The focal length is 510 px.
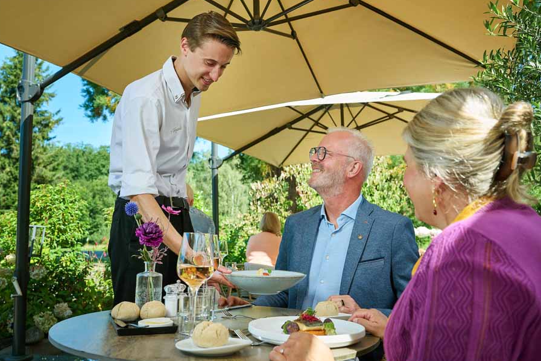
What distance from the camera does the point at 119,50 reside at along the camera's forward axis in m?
4.07

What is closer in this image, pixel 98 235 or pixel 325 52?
pixel 325 52

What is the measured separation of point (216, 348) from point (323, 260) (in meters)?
1.40

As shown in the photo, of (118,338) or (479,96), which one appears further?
(118,338)

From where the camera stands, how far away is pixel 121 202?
2380 mm

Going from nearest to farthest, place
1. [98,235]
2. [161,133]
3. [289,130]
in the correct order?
[161,133] → [289,130] → [98,235]

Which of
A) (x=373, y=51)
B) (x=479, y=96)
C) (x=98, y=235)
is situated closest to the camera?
(x=479, y=96)

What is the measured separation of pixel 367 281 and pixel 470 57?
2.59 meters

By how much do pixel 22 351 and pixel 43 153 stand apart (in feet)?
41.5

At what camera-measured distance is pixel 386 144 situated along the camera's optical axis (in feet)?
24.4

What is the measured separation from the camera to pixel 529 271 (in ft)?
3.31

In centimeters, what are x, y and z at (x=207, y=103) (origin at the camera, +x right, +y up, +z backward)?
(-63, 77, -519)

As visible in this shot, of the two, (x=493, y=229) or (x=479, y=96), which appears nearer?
(x=493, y=229)

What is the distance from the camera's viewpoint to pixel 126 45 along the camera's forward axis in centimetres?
408

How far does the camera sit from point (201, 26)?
2512 mm

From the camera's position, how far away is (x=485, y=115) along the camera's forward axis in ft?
4.07

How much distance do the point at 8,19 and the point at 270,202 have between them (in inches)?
383

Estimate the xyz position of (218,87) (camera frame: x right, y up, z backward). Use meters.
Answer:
(-0.50, 0.90, -4.98)

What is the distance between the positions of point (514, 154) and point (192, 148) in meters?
1.91

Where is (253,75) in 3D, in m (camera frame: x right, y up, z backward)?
(-0.17, 1.00, -4.94)

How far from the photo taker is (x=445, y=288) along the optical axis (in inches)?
40.1

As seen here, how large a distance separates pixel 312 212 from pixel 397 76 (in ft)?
8.06

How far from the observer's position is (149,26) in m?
4.07
